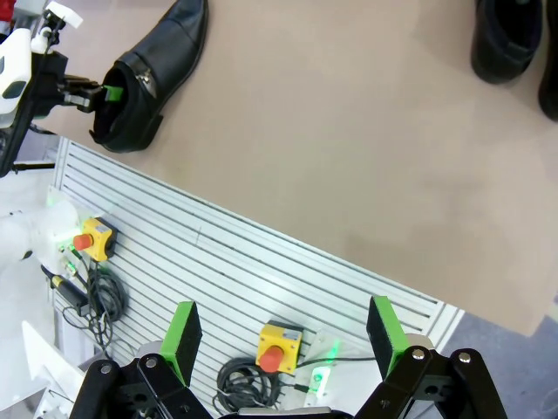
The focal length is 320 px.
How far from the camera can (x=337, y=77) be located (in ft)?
1.23

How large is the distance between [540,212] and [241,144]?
42.7 cm

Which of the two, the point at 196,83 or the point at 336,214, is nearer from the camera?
the point at 336,214

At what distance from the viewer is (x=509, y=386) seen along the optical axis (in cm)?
114.8

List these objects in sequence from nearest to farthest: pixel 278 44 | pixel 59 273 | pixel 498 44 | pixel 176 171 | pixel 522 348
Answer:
pixel 498 44
pixel 278 44
pixel 176 171
pixel 59 273
pixel 522 348

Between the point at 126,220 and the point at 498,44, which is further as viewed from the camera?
the point at 126,220

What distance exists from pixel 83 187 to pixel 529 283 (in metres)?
0.96

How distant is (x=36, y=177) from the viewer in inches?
34.41

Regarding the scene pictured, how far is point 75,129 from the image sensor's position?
522mm

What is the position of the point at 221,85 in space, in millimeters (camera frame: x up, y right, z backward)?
(186, -82, -422)

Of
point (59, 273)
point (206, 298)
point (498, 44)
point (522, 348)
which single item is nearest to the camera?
point (498, 44)

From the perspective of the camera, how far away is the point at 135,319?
727mm

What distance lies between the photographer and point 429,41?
331 millimetres

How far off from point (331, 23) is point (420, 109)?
164 millimetres

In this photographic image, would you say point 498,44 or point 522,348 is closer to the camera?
point 498,44

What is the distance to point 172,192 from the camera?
0.63m

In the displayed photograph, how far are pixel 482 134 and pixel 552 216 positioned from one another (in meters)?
0.15

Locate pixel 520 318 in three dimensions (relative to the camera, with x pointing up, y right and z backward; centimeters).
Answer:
(-14.6, 34.7, -34.3)

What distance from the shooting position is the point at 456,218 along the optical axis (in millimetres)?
358

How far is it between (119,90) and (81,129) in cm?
20.4

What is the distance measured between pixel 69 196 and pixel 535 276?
102.9cm

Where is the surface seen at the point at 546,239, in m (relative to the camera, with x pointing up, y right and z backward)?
(-0.032, 0.365, -0.319)

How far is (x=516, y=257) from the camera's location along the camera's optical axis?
13.26 inches
